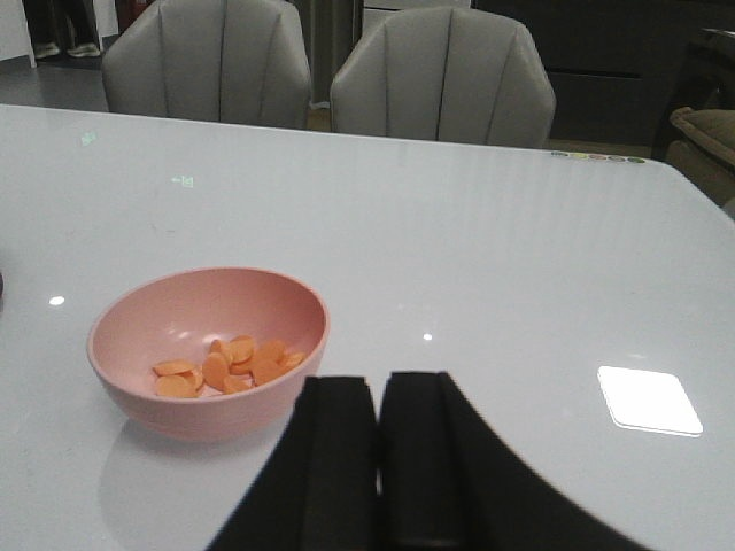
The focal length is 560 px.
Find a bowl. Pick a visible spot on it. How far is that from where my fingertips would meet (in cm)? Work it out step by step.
Where the fingertips would meet: pixel (378, 417), depth ≈ 11.7 cm
Bowl: pixel (169, 318), depth ≈ 37.4 cm
Forward = object depth − fingertip depth = 37.4 − 11.7 = 25.7 cm
Right of the fingertips ≈ -13.1 cm
Down from the fingertips ≈ 0.5 cm
Straight-line distance = √(forward² + right² + down²) = √(25.7² + (-13.1)² + 0.5²) = 28.9 cm
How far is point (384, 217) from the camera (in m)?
0.62
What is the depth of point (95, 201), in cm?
62.0
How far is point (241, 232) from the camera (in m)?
0.57
